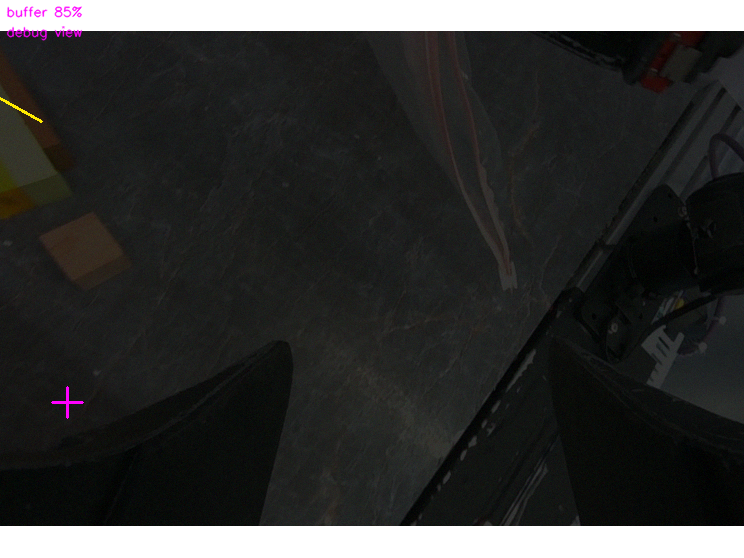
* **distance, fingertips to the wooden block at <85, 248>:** 22.1cm
